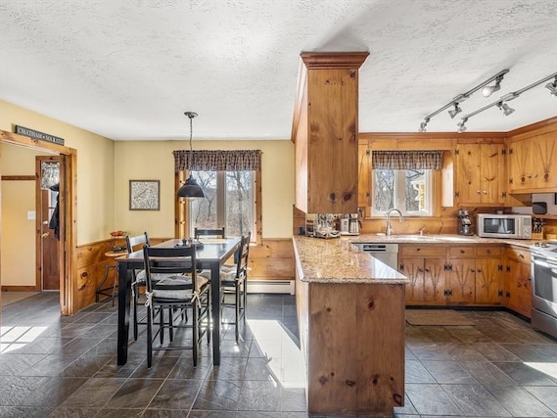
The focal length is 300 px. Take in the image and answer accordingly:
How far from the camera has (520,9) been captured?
1.54 meters

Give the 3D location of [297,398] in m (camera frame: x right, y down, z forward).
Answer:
(0.13, 1.33, 2.08)

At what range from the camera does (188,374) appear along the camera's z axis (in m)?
2.38

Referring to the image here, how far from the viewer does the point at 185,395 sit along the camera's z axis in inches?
83.6

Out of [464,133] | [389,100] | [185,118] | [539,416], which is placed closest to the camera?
[539,416]

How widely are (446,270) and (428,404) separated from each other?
7.12ft

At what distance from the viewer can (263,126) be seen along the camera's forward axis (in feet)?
12.5

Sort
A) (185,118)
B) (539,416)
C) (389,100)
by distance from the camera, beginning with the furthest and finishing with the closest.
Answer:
(185,118), (389,100), (539,416)

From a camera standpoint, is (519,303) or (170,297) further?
(519,303)

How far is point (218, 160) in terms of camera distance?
4.53 m

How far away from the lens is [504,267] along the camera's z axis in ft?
12.3

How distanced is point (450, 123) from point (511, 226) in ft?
5.16

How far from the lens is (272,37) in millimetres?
1783

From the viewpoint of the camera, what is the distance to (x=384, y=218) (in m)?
4.46

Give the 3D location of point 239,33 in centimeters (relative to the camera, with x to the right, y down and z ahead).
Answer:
(-23, -103, 174)

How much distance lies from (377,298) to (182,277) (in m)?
1.93

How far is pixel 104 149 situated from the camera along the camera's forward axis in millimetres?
4415

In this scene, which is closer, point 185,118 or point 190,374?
point 190,374

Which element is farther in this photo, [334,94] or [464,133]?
[464,133]

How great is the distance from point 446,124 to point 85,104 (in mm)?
4176

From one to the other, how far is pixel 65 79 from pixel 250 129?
2.06 m

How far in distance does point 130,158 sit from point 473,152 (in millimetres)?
5061

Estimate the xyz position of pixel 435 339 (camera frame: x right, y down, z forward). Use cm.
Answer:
(159, 132, 301)
